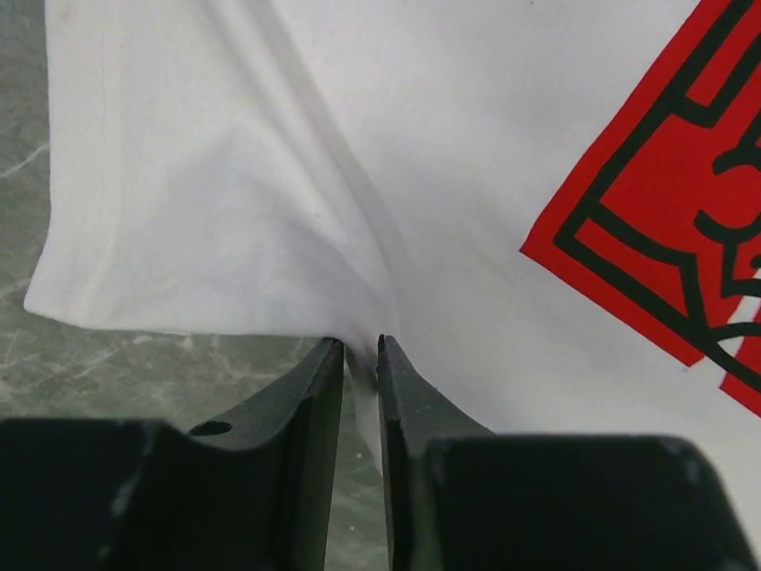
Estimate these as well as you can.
From the jaws, how far left or right is the cloth at 352,171 (inches)?
Left: 0.2in.
How far forward of the tool tip is the cloth at 352,171, along the tool axis (inches)?
2.6in.
